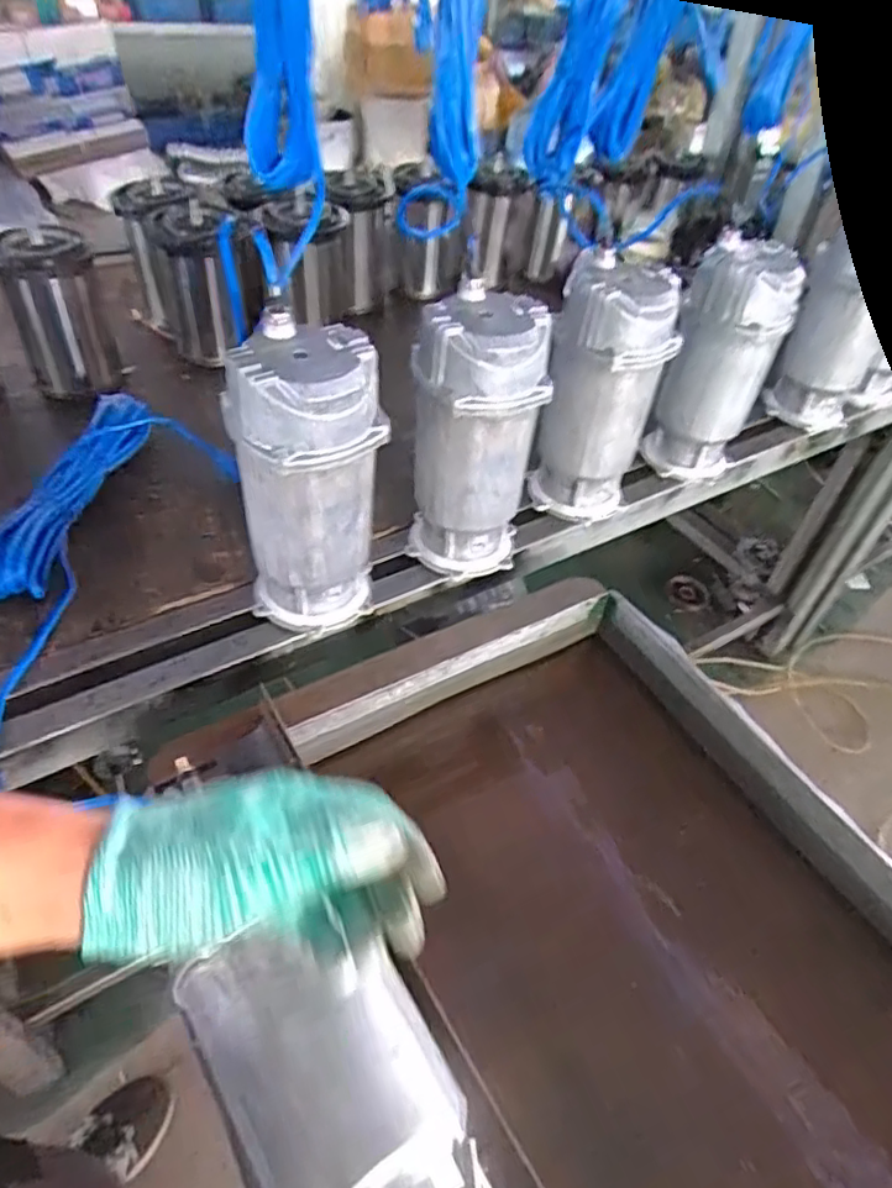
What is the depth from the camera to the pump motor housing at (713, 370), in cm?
98.4
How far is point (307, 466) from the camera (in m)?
0.654
